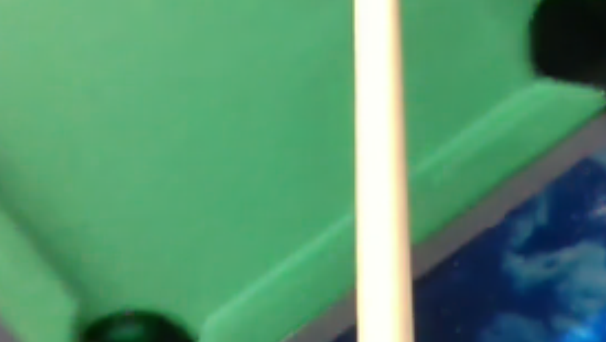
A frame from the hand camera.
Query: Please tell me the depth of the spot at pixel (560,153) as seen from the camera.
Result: 29.7 cm
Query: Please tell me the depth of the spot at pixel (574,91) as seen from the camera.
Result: 29.6 cm
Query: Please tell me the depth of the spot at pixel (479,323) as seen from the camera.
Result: 37.3 cm
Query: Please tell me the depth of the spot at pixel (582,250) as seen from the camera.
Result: 37.1 cm
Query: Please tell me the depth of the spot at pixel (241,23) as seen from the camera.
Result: 30.6 cm
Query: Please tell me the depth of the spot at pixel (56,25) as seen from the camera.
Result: 30.6 cm
